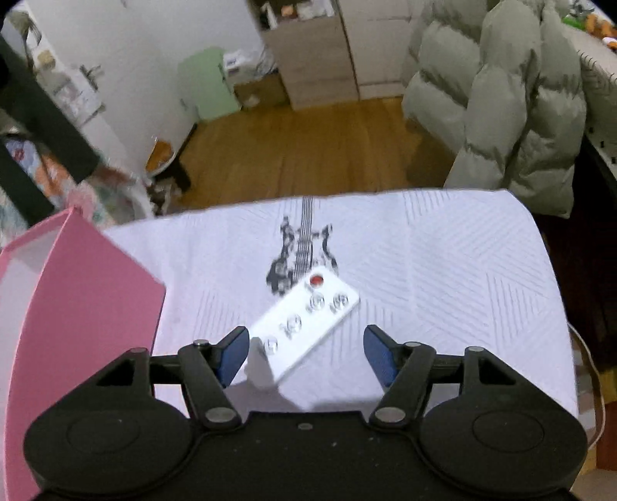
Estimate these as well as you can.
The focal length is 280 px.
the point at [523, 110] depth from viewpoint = 34 cm.
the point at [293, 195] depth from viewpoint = 126 cm.
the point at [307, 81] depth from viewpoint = 149 cm.
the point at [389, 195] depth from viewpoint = 21 cm.
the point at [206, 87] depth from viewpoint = 178 cm.
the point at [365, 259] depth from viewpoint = 18 cm.
